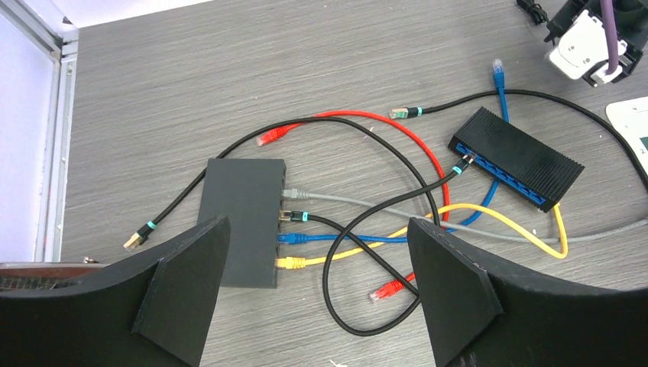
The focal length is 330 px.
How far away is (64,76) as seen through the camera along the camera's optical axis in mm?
544

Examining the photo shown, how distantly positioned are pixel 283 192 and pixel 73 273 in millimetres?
225

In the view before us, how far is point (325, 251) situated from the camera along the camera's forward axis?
40.1cm

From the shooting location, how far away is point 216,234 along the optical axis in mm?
133

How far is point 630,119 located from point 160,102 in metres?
0.670

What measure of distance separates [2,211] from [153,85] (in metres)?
0.261

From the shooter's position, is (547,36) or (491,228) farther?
(547,36)

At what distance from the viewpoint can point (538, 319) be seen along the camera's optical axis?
2.38 inches

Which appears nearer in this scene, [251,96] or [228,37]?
[251,96]

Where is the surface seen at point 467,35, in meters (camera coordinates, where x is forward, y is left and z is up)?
(0.517, -0.226, 0.234)

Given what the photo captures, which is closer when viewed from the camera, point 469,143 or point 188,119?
point 469,143

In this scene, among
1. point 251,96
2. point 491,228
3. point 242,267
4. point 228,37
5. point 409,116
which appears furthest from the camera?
point 228,37

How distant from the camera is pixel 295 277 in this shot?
1.285ft

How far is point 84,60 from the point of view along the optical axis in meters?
0.543

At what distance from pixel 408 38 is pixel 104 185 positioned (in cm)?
50.0

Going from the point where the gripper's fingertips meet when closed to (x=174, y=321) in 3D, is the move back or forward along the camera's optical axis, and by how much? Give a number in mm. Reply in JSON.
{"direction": "back", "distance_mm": 54}

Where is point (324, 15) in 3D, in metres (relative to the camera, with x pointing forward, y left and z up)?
(0.548, -0.001, 0.281)

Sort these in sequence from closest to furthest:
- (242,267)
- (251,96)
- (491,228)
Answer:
(242,267) < (491,228) < (251,96)

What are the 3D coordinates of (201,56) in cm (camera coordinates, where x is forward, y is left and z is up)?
(53.0, 19.8, 20.5)

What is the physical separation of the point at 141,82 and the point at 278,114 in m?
0.232

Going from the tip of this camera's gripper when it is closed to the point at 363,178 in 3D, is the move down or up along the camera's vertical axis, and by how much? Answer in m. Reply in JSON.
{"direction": "up", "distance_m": 0.026}

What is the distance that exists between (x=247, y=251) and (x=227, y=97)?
0.245m

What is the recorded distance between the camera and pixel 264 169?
420 mm

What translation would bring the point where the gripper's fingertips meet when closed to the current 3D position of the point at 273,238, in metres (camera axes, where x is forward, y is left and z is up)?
(0.236, 0.055, -0.045)

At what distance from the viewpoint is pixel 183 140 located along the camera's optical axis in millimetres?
472

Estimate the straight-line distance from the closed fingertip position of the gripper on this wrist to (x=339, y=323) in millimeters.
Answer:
244

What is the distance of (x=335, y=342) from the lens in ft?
1.193
